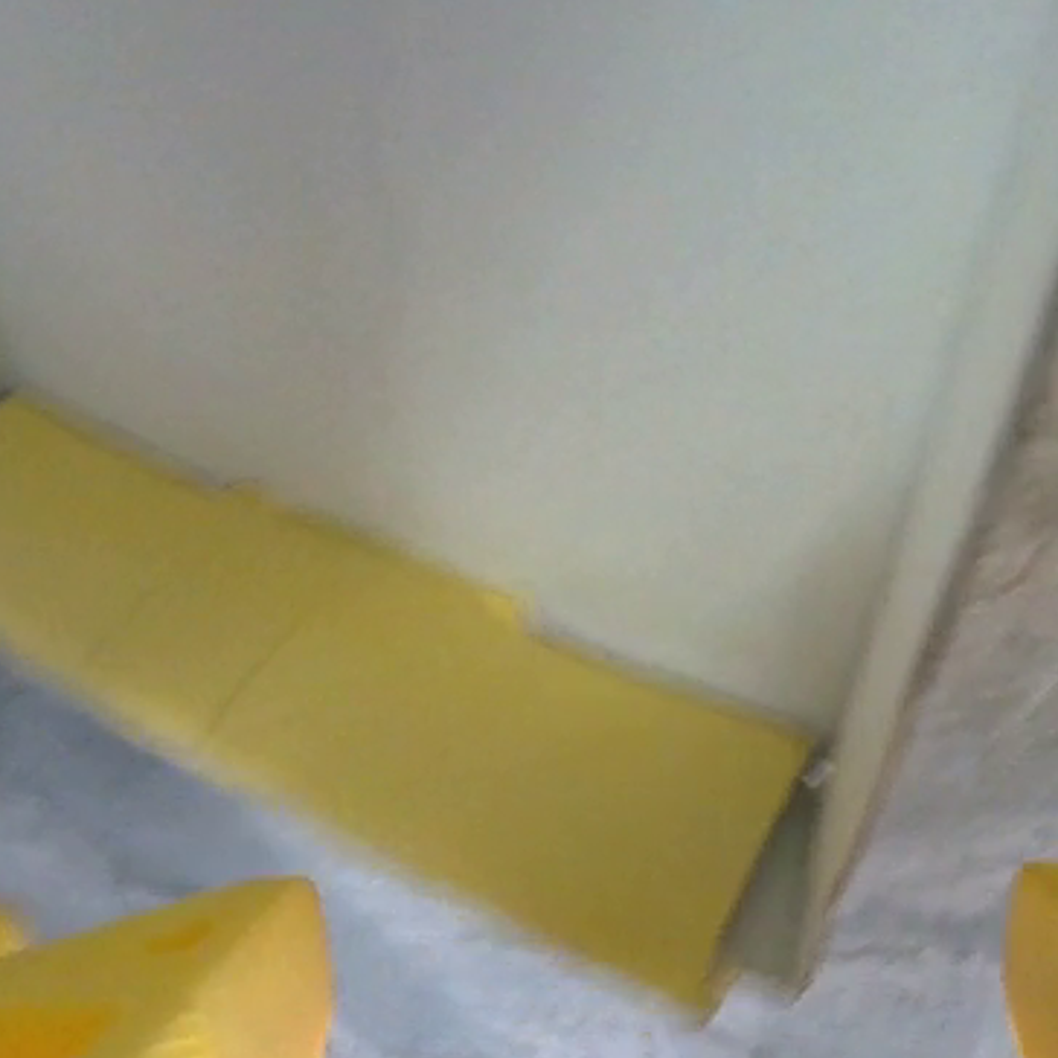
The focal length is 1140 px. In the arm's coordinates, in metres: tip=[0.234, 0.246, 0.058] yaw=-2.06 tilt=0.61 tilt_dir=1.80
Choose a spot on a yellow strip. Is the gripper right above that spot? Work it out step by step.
Yellow strip: pixel (274, 649)
Spot straight below the gripper: (850, 570)
Error right in the image ≈ -0.063 m
Error up in the image ≈ -0.024 m
Image right, in the arm's axes = (cos(yaw), sin(yaw)) = (cos(-2.06), sin(-2.06)) = (-0.470, -0.883)
Image up, in the arm's axes = (-sin(yaw), cos(yaw)) = (0.883, -0.470)
Move = error right × image right + error up × image up = -0.063 × (-0.470, -0.883) + (-0.024) × (0.883, -0.470) = (0.008, 0.067) m
New position = tip + move = (0.234, 0.246) + (0.008, 0.067) = (0.242, 0.313) m
Distance to move = √(0.008² + 0.067²) = 0.067 m
Lined up (within 0.02 m)? 0.067 ≥ 0.02, so no
